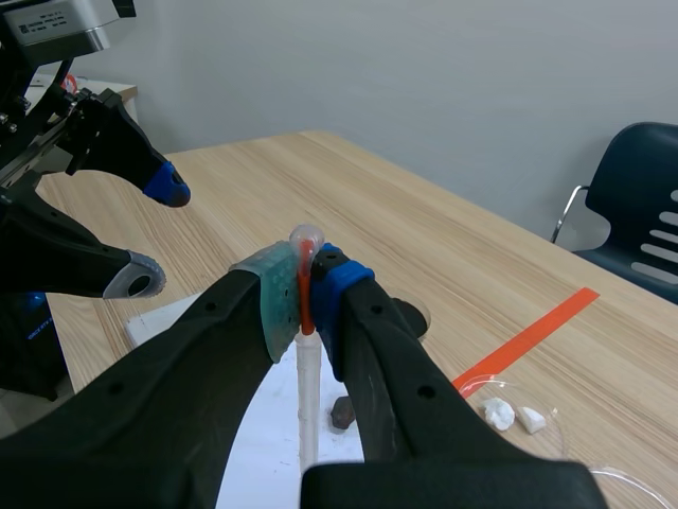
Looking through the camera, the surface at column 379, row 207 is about 652 mm away.
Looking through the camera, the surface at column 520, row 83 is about 1004 mm away.
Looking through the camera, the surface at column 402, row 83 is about 1069 mm away.
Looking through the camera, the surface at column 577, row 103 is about 992 mm away.
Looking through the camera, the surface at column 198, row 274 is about 481 mm away.
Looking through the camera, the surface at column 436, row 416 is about 61 mm away.
